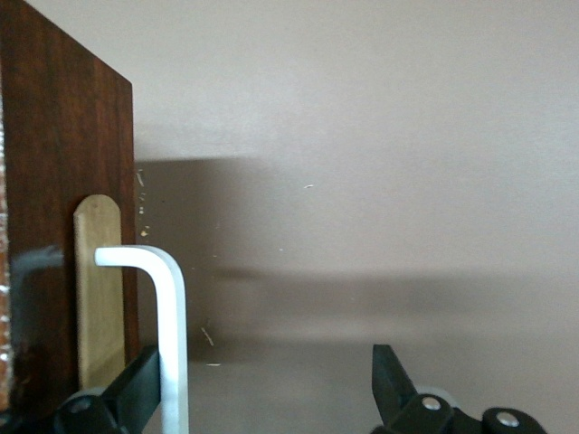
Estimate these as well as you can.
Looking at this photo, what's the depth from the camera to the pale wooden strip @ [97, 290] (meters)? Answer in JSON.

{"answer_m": 0.142}

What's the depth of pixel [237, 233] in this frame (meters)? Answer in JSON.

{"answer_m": 0.284}

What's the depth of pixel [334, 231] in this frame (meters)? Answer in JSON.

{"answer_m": 0.278}

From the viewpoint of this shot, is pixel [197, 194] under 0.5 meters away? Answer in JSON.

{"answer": true}

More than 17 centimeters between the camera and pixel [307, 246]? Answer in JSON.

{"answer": true}

